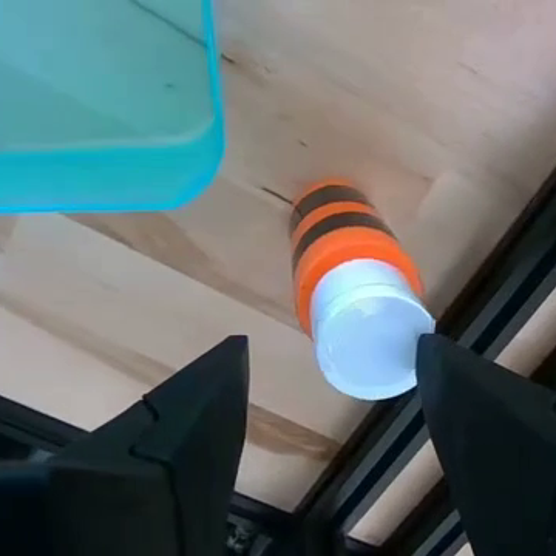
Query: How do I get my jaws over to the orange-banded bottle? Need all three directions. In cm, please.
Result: right by 0.4, up by 1.0, forward by 0.2
